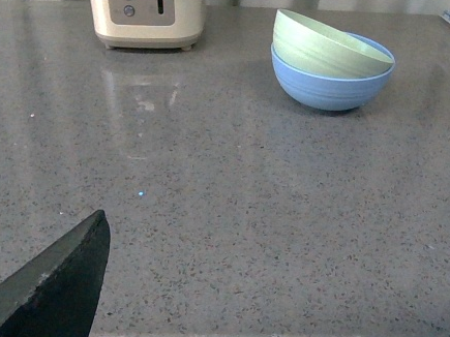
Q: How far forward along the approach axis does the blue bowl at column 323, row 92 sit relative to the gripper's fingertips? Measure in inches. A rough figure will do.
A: 12 inches.
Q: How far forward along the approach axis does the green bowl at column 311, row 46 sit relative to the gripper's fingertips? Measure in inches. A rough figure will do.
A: 12 inches.
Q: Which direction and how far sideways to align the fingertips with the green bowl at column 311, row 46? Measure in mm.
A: 62 millimeters right.
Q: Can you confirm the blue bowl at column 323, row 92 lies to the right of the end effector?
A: Yes.
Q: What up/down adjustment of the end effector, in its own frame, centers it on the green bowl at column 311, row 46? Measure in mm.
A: 51 millimeters down.
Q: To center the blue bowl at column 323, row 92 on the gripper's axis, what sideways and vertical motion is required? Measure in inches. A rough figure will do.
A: 3 inches right / 4 inches down.
